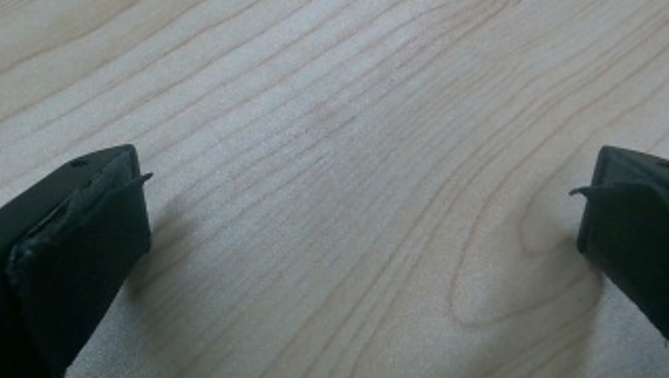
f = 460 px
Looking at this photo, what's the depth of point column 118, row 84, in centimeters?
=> 11.1
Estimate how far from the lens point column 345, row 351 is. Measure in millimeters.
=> 91
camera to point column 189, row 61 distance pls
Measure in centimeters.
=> 11.4
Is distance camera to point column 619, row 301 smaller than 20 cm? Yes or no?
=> Yes
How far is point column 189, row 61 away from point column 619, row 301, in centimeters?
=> 11.3
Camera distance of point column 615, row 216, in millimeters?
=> 79
